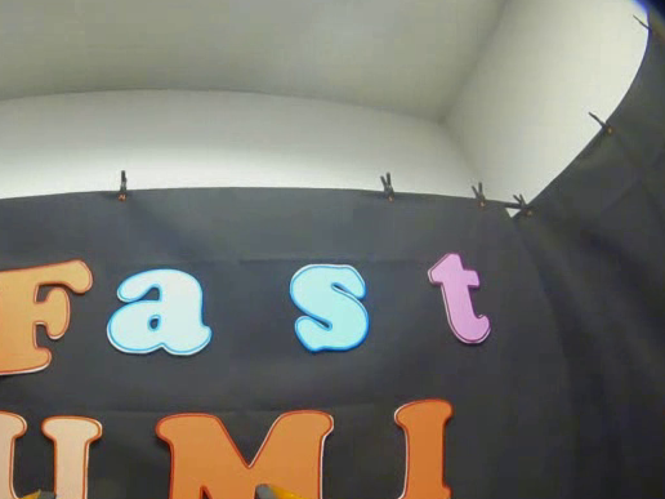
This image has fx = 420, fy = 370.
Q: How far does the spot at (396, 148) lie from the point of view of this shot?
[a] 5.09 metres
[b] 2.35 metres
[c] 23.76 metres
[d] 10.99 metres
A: [b] 2.35 metres
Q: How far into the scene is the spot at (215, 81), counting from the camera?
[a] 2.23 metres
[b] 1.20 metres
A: [a] 2.23 metres
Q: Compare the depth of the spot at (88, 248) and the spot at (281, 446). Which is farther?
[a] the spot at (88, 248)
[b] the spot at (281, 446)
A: [a] the spot at (88, 248)
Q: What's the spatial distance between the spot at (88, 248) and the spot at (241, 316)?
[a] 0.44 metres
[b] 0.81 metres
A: [a] 0.44 metres
